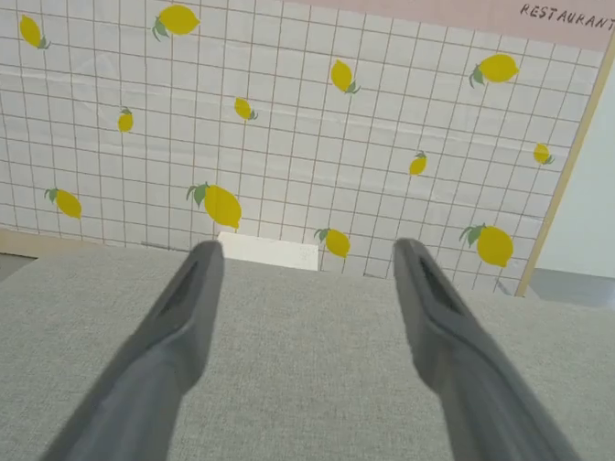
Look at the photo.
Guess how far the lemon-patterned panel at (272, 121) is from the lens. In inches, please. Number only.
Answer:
34.1
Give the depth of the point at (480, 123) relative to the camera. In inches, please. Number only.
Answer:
33.8
